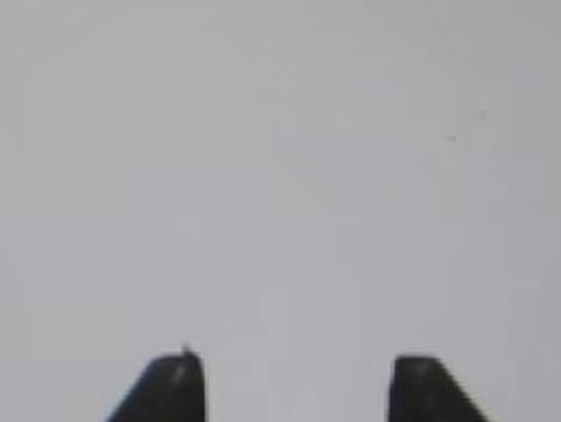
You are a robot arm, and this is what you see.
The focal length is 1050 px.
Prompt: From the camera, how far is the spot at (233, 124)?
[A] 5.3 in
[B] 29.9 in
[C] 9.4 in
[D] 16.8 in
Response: [D]

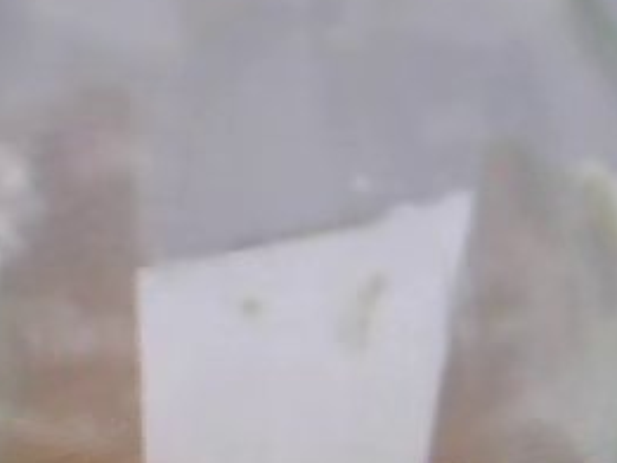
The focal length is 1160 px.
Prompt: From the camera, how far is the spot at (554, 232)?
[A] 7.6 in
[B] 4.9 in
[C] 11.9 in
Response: [C]

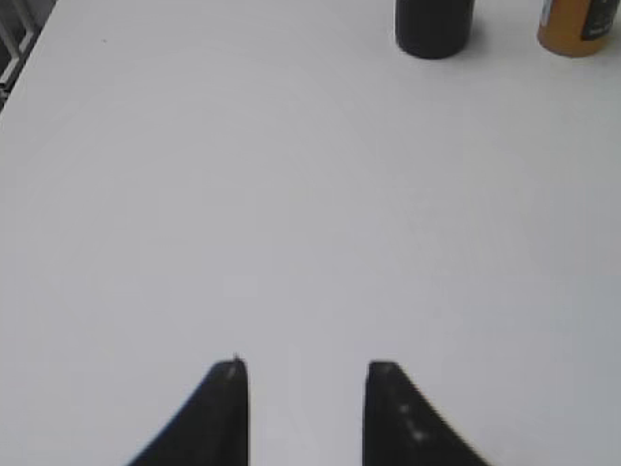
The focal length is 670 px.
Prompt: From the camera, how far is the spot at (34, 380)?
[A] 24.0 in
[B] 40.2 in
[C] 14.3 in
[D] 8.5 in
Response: [C]

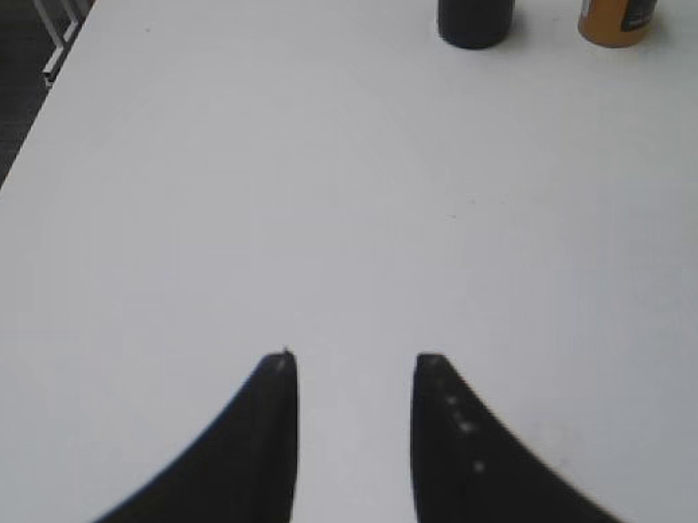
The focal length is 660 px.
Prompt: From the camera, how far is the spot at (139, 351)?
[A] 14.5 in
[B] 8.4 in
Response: [A]

